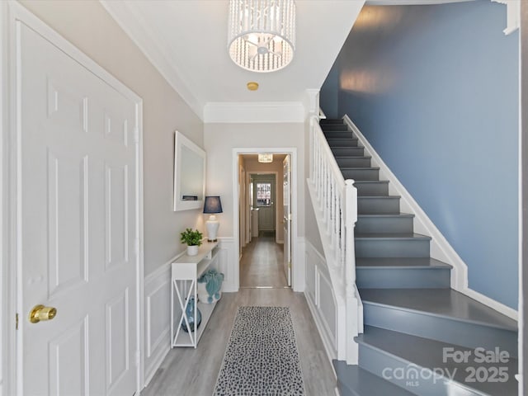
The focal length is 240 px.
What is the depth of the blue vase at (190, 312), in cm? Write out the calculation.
Edge pixels: (197, 300), (187, 332)
Real size ≈ 32.3 cm
Size in pixels = √((197 - 187)² + (332 - 300)²) = 34 px
Depth = focal length · real size / size in pixels = 240 · 32.3 / 34 = 228.0 cm
